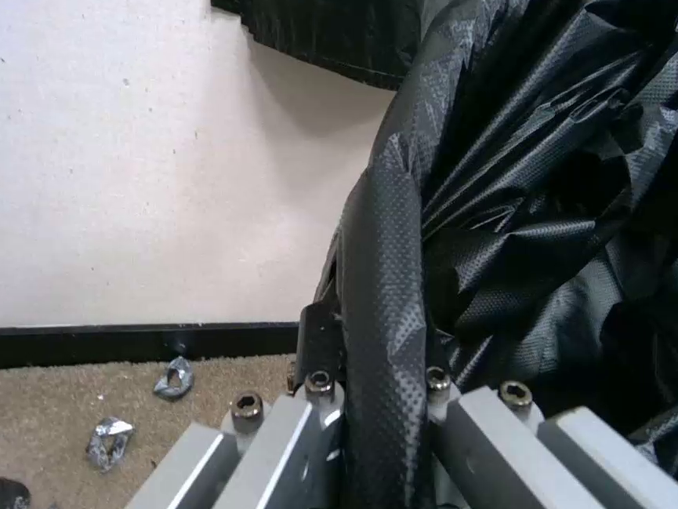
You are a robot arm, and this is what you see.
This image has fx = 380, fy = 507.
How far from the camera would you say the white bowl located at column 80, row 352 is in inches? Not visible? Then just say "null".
null
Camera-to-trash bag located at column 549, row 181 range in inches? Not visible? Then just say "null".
7.1
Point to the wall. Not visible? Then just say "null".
column 110, row 175
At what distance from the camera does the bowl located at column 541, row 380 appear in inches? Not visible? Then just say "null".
null
